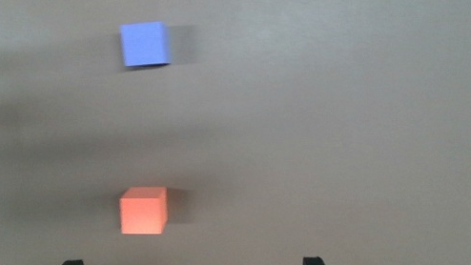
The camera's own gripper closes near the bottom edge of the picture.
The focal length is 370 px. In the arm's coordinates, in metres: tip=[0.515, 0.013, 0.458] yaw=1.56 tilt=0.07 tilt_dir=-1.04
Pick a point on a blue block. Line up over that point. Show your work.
Blue block: pixel (145, 40)
Where the gripper would land: (226, 124)
Error right in the picture ≈ -0.114 m
Error up in the picture ≈ 0.133 m
Picture right, in the arm's axes = (cos(yaw), sin(yaw)) = (cos(1.56), sin(1.56)) = (0.011, 1.000)
Picture up, in the arm's axes = (-sin(yaw), cos(yaw)) = (-1.000, 0.011)
Move = error right × picture right + error up × picture up = -0.114 × (0.011, 1.000) + 0.133 × (-1.000, 0.011) = (-0.134, -0.113) m
New position = tip + move = (0.515, 0.013) + (-0.134, -0.113) = (0.381, -0.100) m
Distance to move = √((-0.134)² + (-0.113)²) = 0.175 m
Lined up before moving (within 0.02 m)? 0.175 ≥ 0.02, so no
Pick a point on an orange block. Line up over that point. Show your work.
Orange block: pixel (143, 205)
Where the gripper would land: (226, 124)
Error right in the picture ≈ -0.130 m
Error up in the picture ≈ -0.121 m
Picture right, in the arm's axes = (cos(yaw), sin(yaw)) = (cos(1.56), sin(1.56)) = (0.011, 1.000)
Picture up, in the arm's axes = (-sin(yaw), cos(yaw)) = (-1.000, 0.011)
Move = error right × picture right + error up × picture up = -0.130 × (0.011, 1.000) + (-0.121) × (-1.000, 0.011) = (0.120, -0.131) m
New position = tip + move = (0.515, 0.013) + (0.120, -0.131) = (0.635, -0.118) m
Distance to move = √(0.120² + (-0.131)²) = 0.178 m
Lined up before moving (within 0.02 m)? 0.178 ≥ 0.02, so no
